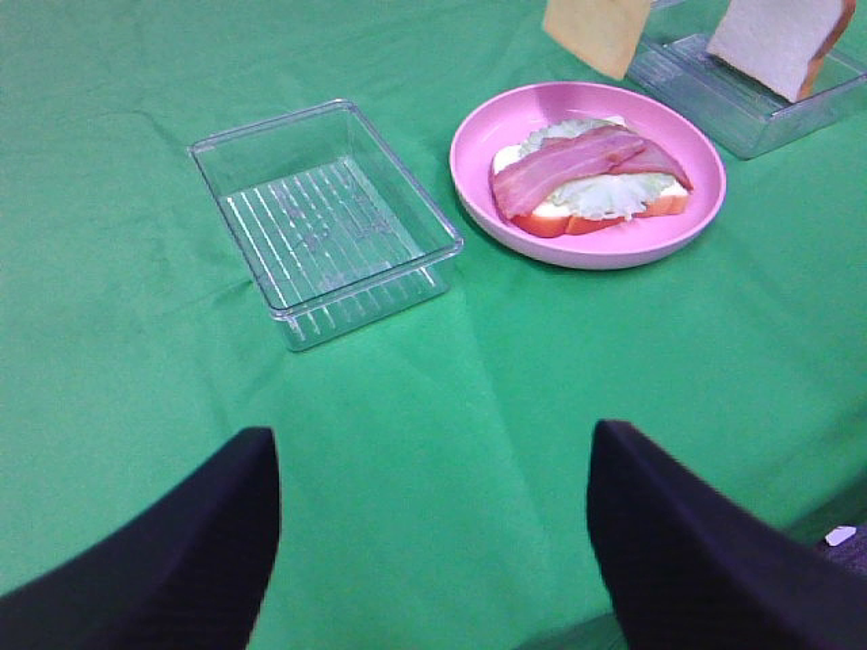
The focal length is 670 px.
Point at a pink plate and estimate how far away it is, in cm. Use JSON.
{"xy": [501, 122], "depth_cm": 57.8}
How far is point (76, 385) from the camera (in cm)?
42.2
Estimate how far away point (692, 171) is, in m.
0.54
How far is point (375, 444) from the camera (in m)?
0.40
